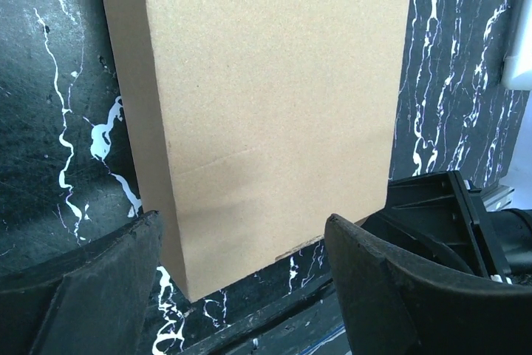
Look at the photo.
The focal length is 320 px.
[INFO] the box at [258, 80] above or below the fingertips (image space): Above.
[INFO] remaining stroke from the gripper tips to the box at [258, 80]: 2 in.
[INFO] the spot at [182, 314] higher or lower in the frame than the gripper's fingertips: Lower.
